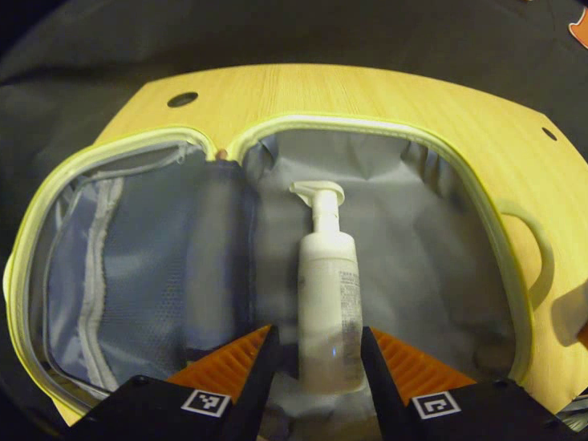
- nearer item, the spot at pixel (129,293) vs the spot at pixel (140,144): spot at pixel (129,293)
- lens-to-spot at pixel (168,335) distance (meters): 0.15
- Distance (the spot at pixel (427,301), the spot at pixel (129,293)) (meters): 0.25
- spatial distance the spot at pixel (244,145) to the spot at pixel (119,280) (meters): 0.18
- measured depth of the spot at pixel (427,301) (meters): 0.18
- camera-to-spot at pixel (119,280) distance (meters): 0.18
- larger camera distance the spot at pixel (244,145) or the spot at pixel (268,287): spot at pixel (244,145)
